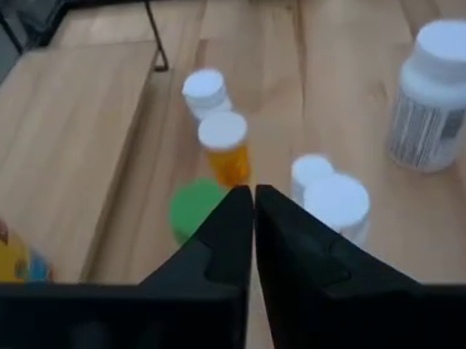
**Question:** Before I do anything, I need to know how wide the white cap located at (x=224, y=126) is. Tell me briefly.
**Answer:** Close to 4.6 cm.

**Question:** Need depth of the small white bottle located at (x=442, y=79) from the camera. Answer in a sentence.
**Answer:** The camera is 31.2 cm from the small white bottle located at (x=442, y=79).

